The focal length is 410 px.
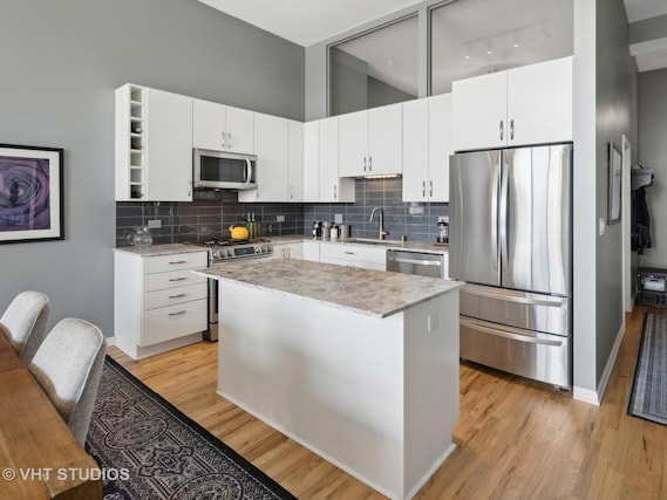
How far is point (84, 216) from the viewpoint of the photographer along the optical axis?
3479 millimetres

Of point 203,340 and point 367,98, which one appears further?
point 367,98

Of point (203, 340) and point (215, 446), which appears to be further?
point (203, 340)

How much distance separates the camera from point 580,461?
203 cm

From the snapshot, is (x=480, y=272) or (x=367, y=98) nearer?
(x=480, y=272)

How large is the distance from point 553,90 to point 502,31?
5.15 ft

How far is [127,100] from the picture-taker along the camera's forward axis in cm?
344

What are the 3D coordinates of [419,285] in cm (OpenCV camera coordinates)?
(43, 18, 206)

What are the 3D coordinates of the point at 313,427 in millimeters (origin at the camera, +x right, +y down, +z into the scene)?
(-101, 911, 2103)

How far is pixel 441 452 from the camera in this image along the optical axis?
80.1 inches

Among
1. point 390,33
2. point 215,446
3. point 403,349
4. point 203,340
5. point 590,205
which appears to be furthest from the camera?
point 390,33

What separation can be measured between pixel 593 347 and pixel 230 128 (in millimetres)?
3586

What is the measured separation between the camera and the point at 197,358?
11.2 feet

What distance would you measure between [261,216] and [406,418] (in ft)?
11.7

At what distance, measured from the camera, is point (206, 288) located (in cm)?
375

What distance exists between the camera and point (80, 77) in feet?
11.1

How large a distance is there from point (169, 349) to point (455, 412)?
2.54m

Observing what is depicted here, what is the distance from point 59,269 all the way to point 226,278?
1.96m

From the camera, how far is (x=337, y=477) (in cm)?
192

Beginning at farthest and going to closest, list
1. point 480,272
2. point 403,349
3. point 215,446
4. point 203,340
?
1. point 203,340
2. point 480,272
3. point 215,446
4. point 403,349

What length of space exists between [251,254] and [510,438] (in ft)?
8.99

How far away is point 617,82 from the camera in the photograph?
3489 mm

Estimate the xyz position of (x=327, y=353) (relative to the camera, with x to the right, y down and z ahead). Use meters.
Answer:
(-0.03, 0.50, 1.99)
